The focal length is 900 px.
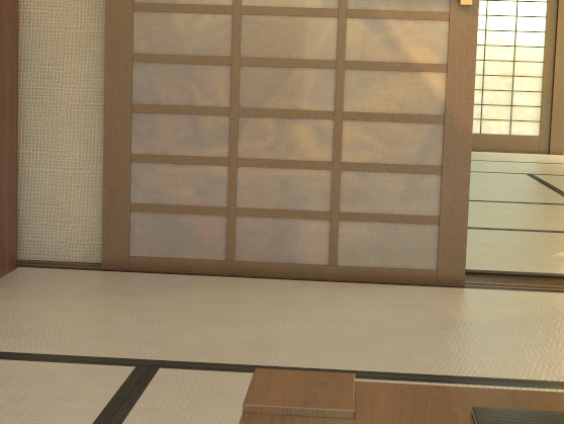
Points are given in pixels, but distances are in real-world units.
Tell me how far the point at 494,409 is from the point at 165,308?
1.83 meters

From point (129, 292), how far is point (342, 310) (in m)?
0.70

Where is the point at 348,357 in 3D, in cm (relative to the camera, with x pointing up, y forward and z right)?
(-38, 236, 17)

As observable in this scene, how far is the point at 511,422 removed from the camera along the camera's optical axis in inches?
40.6

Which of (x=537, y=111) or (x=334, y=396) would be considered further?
(x=537, y=111)

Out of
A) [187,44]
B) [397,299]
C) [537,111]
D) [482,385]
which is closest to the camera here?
[482,385]

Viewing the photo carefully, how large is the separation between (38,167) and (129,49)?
1.95 feet

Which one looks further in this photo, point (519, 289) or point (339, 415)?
point (519, 289)

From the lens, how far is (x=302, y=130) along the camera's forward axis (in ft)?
10.5

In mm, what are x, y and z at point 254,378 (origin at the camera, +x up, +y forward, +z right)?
(-209, 1144, -35)

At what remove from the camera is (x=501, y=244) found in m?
4.01

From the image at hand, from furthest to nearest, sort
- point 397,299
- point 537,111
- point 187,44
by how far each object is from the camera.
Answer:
point 537,111, point 187,44, point 397,299

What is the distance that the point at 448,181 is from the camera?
3167 mm

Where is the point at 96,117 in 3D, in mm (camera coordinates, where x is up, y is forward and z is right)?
(352, 3350, -692)

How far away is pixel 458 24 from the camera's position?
3.08 m

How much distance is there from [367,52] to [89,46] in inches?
40.7

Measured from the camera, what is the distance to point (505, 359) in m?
2.38

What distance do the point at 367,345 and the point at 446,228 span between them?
2.82 ft

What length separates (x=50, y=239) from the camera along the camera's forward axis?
344 cm

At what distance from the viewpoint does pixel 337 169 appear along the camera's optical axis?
3195 millimetres

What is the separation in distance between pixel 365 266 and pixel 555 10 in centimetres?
645

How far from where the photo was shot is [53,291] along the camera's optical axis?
2946mm

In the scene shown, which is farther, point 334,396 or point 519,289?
point 519,289
